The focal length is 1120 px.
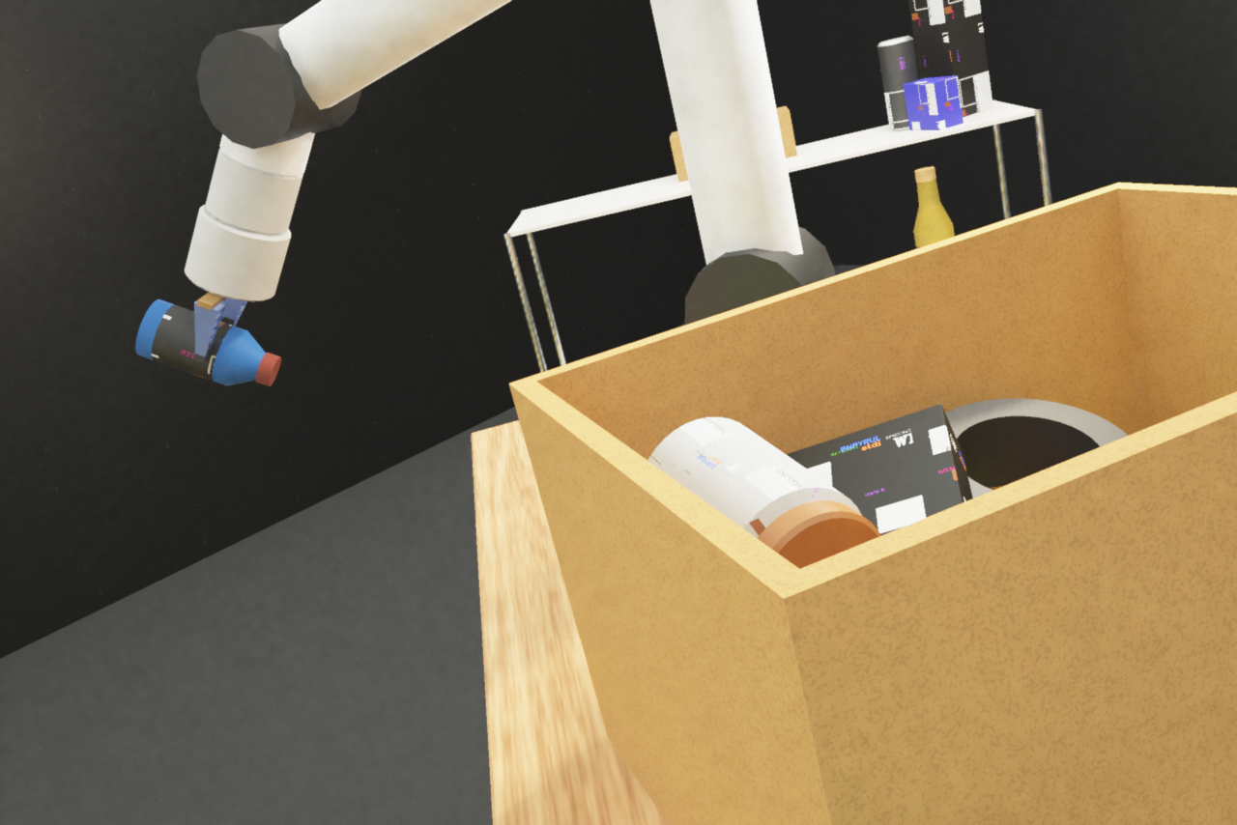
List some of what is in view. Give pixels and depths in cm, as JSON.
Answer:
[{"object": "bottle", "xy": [225, 354], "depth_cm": 103.9}]

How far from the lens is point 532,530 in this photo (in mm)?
960

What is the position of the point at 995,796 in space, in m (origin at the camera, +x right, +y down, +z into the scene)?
(0.119, 0.121, 0.355)

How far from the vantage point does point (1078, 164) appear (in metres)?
3.900

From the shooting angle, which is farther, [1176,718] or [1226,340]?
[1226,340]

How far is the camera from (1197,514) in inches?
14.08

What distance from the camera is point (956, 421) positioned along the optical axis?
2.043 feet

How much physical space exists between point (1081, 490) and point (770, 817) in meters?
0.156

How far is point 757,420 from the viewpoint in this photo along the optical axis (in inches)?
24.66

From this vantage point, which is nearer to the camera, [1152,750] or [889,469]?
[1152,750]

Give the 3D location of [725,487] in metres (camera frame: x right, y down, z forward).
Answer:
(0.046, 0.032, 0.479)

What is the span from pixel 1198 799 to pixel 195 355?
88.8cm

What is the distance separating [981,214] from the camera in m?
4.240

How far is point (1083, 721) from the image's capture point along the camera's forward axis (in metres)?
0.361

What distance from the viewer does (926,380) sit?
65.9cm

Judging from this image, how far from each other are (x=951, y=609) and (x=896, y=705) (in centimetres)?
3.3

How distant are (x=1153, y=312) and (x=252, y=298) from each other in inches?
29.05

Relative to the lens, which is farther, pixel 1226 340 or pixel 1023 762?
pixel 1226 340
